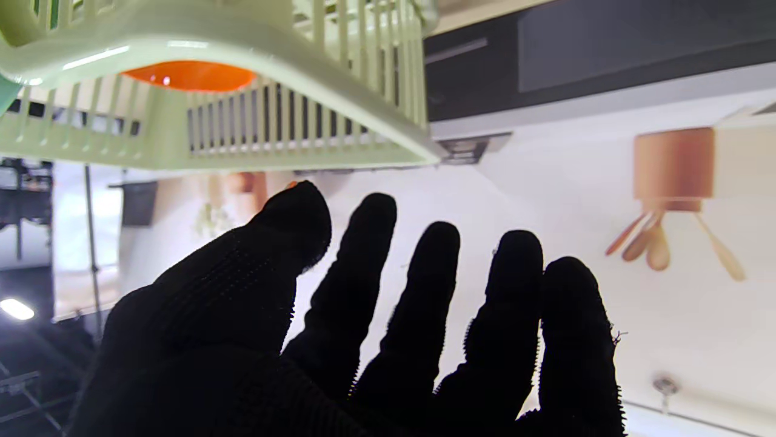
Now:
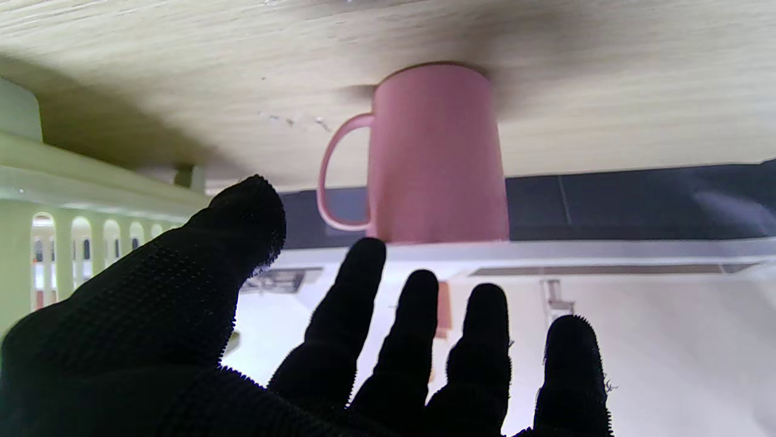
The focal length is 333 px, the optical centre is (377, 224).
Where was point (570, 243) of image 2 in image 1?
out of view
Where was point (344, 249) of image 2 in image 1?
[542, 104]
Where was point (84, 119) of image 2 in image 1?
out of view
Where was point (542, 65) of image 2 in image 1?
out of view
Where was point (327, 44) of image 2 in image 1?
out of view
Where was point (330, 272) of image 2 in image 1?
[521, 136]
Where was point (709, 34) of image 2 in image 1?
out of view
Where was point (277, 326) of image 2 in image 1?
[452, 201]
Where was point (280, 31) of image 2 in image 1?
out of view
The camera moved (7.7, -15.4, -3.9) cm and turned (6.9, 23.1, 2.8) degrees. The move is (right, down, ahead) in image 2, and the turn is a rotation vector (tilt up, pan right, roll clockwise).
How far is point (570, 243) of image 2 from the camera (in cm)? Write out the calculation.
Same point in image 1: out of view, so can't triangulate
Estimated depth ≈ 47.0 cm
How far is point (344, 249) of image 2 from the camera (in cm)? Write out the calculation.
Same point in image 1: (542, 104)
Lens distortion: small
Corrected for the turn = (542, 104) rotated by (-6.9, -23.1, -2.8) degrees = (389, 154)
Disparity in y = 154 - 249 = -95 px
Pixels from centre = 154 - 224 = -70 px
Depth = (focal length × move down - pixels from centre × move ahead) / disparity = (333 × (-15.4) - (-70) × (-3.9)) / (-95) = (-5128.2 - 273) / (-95) = -5401.2 / (-95) = 56.9 cm
